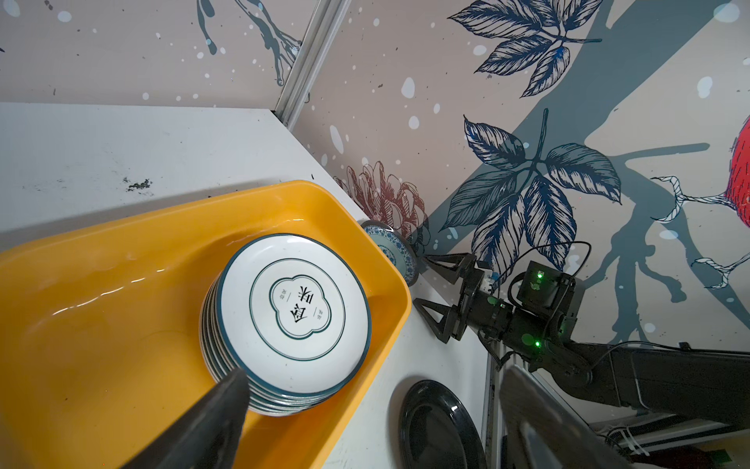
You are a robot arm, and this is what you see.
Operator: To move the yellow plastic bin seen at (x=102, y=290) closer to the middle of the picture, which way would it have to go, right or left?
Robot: right
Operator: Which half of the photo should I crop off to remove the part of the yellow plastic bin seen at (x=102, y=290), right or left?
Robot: left
